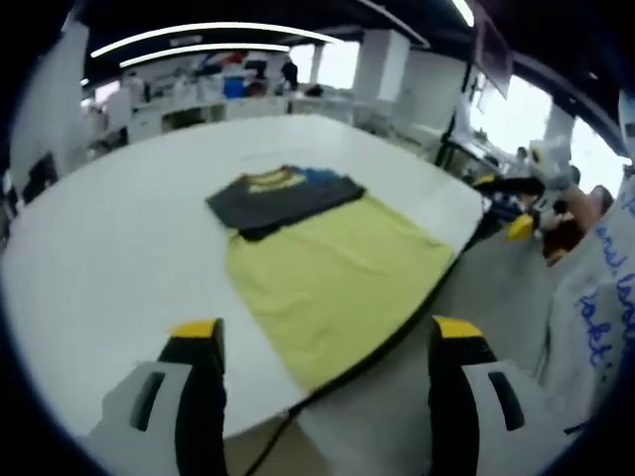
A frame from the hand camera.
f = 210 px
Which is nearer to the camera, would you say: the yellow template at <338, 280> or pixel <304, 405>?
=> pixel <304, 405>
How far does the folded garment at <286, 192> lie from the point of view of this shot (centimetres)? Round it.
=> approximately 44cm
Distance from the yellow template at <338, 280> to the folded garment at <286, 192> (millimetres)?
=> approximately 234mm
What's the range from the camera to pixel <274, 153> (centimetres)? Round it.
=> approximately 63cm
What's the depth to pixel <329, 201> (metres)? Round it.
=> approximately 0.43m
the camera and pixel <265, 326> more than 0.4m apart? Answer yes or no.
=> no
